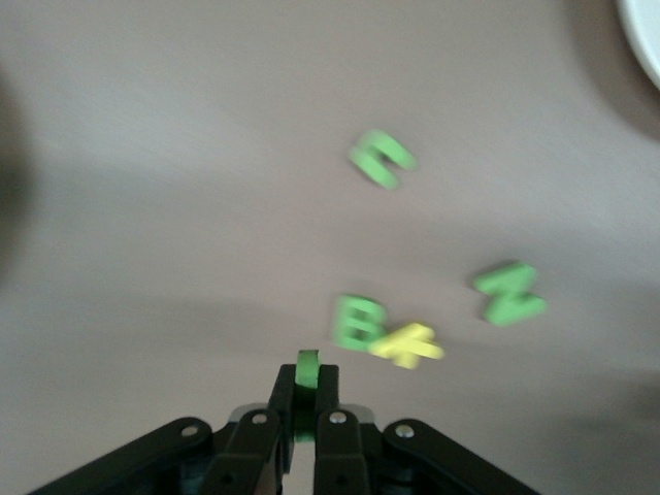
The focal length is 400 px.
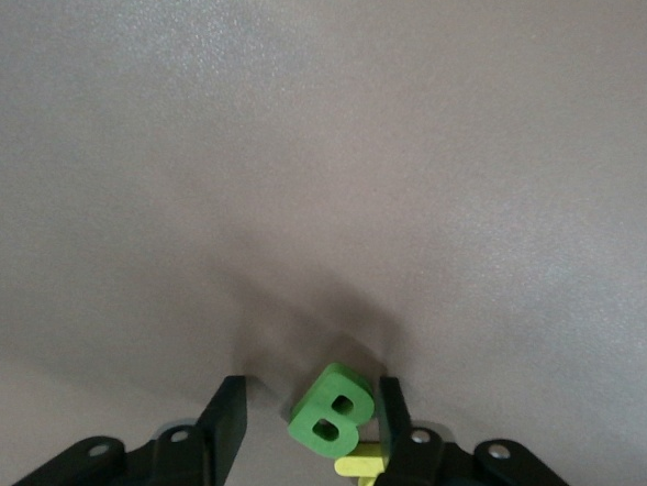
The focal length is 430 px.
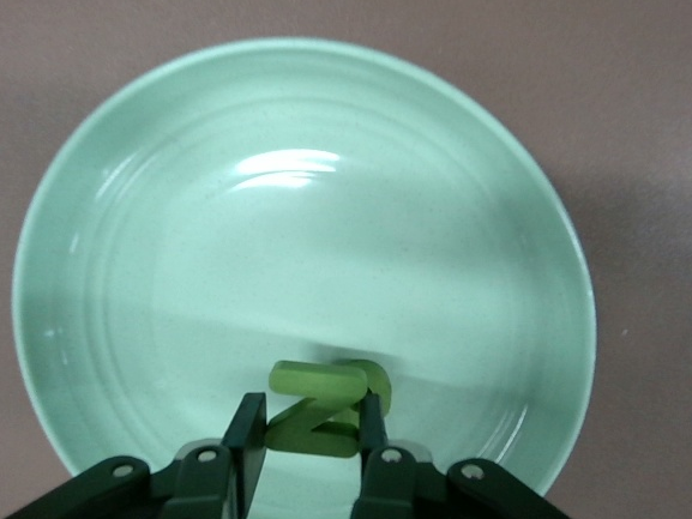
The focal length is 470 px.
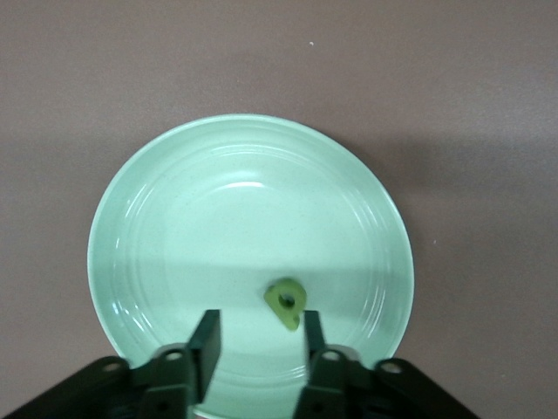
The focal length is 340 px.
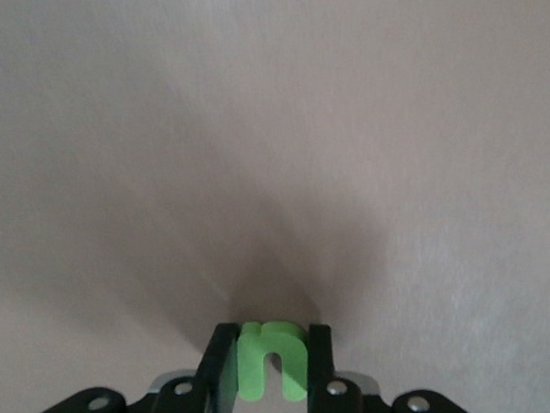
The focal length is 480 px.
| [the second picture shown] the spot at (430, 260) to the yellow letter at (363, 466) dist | 0.080 m |
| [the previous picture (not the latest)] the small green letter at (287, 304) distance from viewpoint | 0.217 m |
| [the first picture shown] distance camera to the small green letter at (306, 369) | 0.149 m |
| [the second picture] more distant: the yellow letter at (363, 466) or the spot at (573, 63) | the yellow letter at (363, 466) |
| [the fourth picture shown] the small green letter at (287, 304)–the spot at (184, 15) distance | 0.189 m |
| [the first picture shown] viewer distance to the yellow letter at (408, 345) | 0.232 m |
